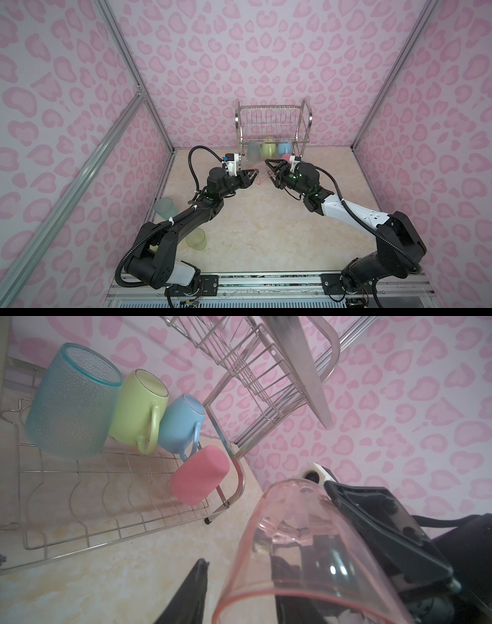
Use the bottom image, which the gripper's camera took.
Operator: Would the hand remain short of the blue mug @ 181,425 following a 60 cm forward move along its axis?
Robot: No
Operator: Would the hand remain short of the pale blue tumbler @ 71,401 following a 20 cm forward move along its axis?
Robot: No
Operator: Would the hand remain short of the pink tumbler @ 199,475 following a 10 cm forward move along its axis?
Robot: Yes
Operator: Would the hand remain short of the green mug @ 138,404 following a 38 cm forward move along its axis?
Robot: No
Operator: What side-to-side motion aligns the claw with the green mug @ 138,404, in cm? Leave out the unit. Positive means right.
Robot: -15.4
